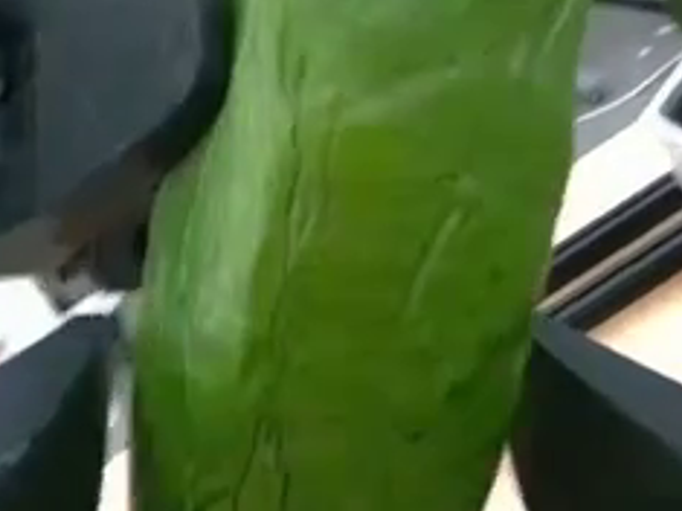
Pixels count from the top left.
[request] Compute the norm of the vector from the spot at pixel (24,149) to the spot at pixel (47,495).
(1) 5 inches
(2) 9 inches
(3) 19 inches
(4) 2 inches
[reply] 4
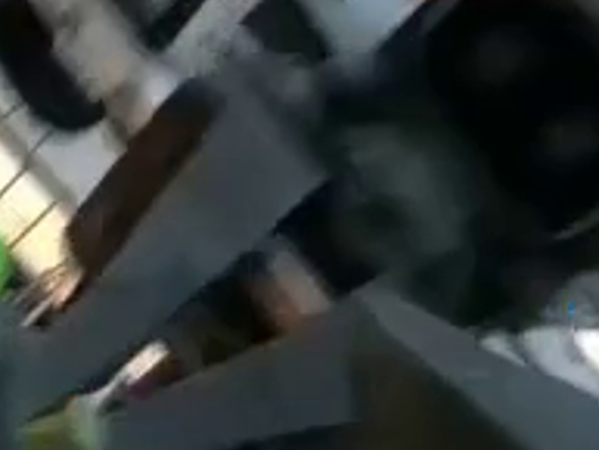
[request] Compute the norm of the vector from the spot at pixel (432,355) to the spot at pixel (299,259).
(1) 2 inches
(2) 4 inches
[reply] 2
